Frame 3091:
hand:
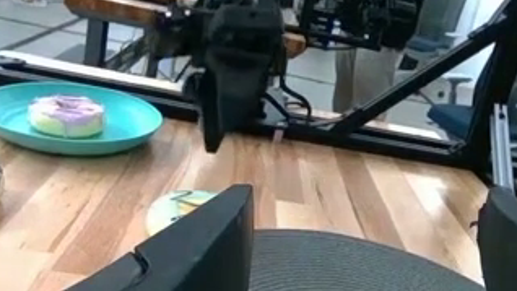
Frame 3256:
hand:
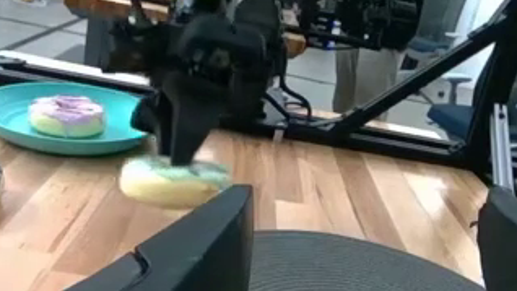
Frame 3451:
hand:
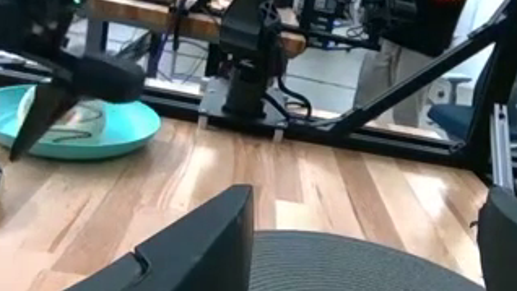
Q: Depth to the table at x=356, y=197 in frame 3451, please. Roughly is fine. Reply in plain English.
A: I'd say 62 cm.
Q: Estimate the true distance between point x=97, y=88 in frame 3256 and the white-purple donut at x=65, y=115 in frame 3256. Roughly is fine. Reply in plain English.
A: That's roughly 14 cm.
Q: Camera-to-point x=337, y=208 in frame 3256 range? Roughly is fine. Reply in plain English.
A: I'd estimate 58 cm.
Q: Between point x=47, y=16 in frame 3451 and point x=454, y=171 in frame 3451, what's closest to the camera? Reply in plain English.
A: I'd say point x=47, y=16 in frame 3451.
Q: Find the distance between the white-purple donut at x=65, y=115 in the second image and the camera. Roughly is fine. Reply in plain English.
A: Roughly 59 cm.
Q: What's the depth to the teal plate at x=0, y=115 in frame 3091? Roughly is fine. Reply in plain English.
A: I'd say 61 cm.
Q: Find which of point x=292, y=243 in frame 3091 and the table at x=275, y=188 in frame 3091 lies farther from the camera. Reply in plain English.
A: My answer is the table at x=275, y=188 in frame 3091.
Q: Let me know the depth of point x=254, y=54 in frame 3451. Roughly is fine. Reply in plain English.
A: I'd estimate 71 cm.
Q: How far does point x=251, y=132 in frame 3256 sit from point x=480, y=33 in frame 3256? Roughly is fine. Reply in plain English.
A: It's about 35 cm.
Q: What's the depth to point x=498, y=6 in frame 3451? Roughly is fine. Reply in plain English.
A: That's 70 cm.
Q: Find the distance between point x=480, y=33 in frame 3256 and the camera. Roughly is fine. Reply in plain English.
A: Its depth is about 70 cm.
